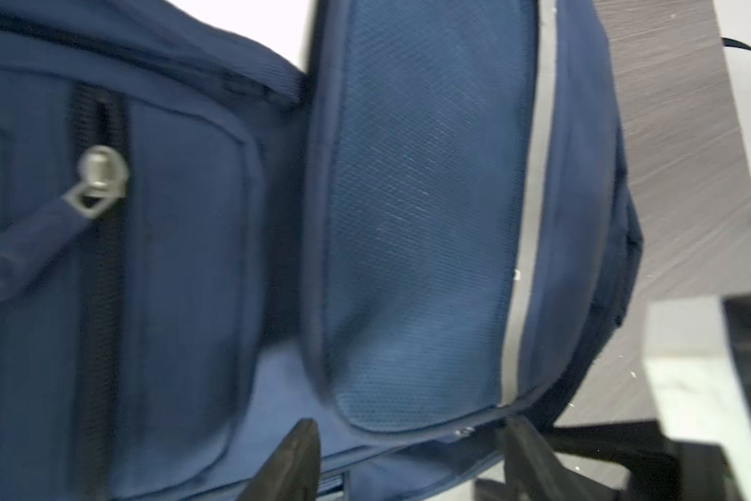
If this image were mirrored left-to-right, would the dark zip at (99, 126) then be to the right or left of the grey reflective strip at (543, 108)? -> right
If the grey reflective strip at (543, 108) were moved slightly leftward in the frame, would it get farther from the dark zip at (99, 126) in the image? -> no
